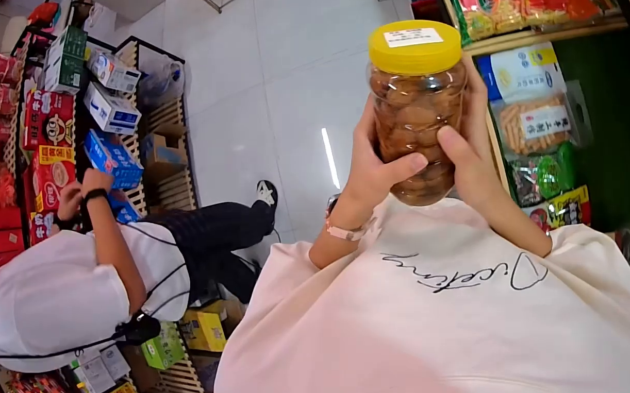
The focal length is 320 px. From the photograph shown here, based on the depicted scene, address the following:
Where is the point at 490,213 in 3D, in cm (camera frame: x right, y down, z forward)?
(17.0, 1.8, 27.5)

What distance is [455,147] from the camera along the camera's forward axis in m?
0.228

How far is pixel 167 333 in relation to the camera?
1.289 metres

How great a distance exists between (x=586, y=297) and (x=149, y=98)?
2.116m

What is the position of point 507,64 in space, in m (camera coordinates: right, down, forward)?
(0.513, -0.367, 0.693)

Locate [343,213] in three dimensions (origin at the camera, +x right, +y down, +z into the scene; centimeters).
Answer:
(3.1, 1.8, 34.4)

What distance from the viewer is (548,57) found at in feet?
2.132

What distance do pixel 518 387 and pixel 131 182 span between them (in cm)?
156.3

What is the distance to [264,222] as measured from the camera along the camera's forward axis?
1493 mm

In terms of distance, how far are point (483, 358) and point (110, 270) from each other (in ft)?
1.890

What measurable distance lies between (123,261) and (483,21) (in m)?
1.058

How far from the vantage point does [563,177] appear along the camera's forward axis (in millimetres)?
647

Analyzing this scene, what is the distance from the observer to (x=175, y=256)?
0.773 metres

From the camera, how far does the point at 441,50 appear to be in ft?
0.636

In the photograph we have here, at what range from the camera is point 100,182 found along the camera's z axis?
64.4cm

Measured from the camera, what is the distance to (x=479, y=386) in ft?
0.507

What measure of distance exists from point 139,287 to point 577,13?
1258 mm

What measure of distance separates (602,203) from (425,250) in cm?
73.0
